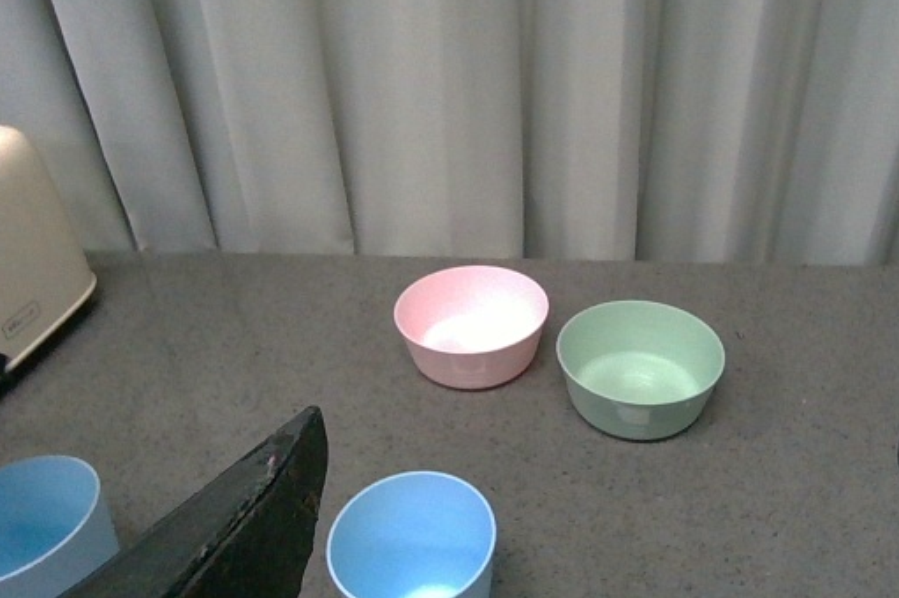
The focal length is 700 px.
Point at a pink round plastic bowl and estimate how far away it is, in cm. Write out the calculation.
Position in the image: (467, 320)
Edges: (398, 327), (540, 327)
Size in the image = 540 - 398 = 142 px
Actual size: about 11.3 cm
Depth = focal length * actual size / size in the image = 700 * 11.3 / 142 = 55.7 cm
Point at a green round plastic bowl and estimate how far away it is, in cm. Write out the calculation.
Position in the image: (639, 361)
Edges: (563, 370), (723, 370)
Size in the image = 723 - 563 = 160 px
Actual size: about 11.5 cm
Depth = focal length * actual size / size in the image = 700 * 11.5 / 160 = 50.3 cm
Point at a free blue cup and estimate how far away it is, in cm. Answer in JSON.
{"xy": [409, 551], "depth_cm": 37.1}
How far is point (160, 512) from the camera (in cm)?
43.7
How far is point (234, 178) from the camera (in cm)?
68.0
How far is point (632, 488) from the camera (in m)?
0.45
